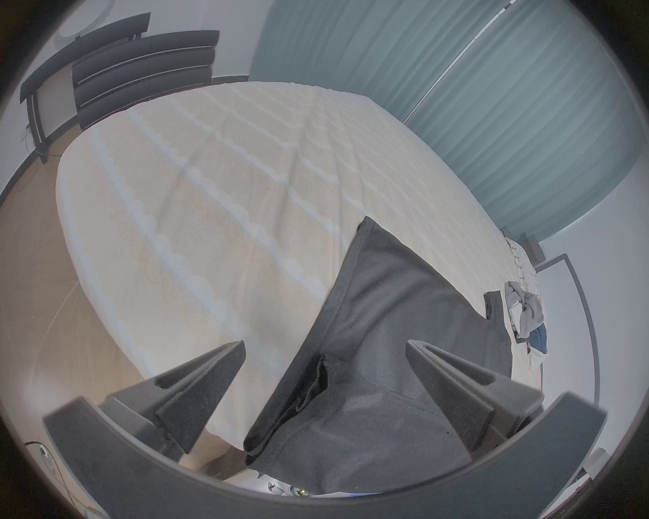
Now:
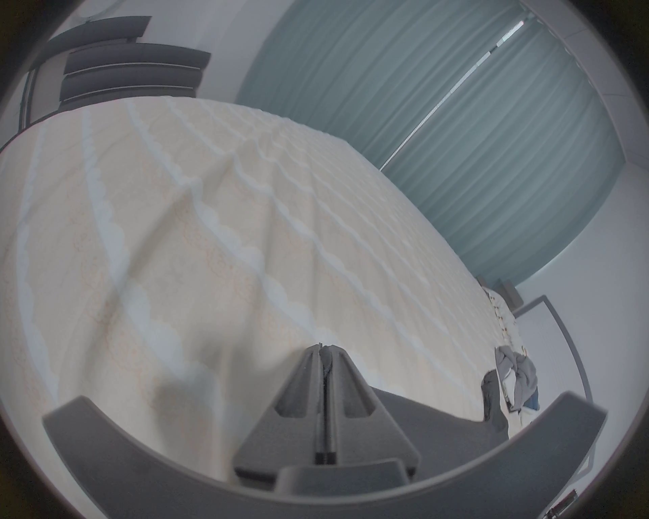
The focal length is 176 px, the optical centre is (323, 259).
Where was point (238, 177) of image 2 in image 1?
[311, 141]
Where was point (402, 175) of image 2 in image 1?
[424, 129]
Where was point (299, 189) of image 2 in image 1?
[345, 146]
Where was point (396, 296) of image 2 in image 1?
[411, 211]
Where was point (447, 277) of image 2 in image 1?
[459, 215]
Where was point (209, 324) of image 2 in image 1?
[325, 202]
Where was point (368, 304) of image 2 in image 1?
[392, 209]
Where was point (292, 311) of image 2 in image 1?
[356, 203]
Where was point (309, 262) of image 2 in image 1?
[359, 185]
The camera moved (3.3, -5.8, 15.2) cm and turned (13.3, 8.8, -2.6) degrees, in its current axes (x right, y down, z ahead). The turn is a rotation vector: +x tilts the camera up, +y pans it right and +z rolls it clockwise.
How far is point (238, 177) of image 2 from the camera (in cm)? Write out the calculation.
Same point in image 1: (311, 141)
Lens distortion: too large to triangulate
Depth by eye ~ 17.3 cm
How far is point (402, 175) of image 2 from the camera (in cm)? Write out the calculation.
Same point in image 1: (424, 129)
Lens distortion: too large to triangulate
Depth by eye ~ 118.6 cm
